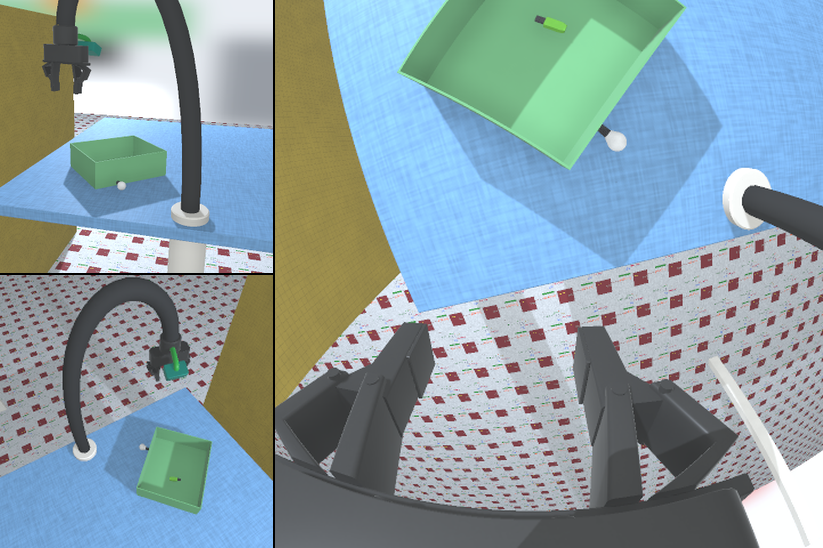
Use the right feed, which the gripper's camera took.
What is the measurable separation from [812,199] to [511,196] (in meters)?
0.521

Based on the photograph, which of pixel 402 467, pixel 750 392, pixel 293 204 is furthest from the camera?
pixel 402 467

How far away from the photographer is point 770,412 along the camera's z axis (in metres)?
1.804

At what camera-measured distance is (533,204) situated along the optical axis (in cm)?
36.1

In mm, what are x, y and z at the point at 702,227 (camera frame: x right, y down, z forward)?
(223, -66, 382)

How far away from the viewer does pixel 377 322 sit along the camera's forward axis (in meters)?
1.290

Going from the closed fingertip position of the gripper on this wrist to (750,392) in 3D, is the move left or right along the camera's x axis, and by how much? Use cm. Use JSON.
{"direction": "right", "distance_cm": 148.0}

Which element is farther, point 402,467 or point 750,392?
point 402,467

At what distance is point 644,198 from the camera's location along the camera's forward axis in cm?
36.3

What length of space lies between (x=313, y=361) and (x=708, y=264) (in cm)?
144.1

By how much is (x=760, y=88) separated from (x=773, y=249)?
126.3cm

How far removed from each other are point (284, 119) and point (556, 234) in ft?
1.787

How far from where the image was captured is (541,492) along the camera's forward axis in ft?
6.660

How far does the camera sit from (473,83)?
0.293 metres

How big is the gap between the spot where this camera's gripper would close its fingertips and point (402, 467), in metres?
2.682

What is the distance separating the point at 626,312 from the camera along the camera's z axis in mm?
1312

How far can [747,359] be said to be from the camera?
150.5cm

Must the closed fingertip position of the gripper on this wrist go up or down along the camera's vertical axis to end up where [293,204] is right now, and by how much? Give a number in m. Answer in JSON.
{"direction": "up", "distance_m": 0.151}

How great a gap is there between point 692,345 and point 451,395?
1.354m

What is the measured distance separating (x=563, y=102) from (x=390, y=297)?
1240 mm

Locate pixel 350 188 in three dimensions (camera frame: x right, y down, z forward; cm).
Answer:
(-44.3, -19.6, 53.1)

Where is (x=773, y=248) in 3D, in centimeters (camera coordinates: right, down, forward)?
(117.2, -13.0, 121.7)

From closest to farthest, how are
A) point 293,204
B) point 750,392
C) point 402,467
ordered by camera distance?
point 293,204 → point 750,392 → point 402,467

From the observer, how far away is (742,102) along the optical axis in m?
0.309

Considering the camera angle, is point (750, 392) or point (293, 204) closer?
point (293, 204)
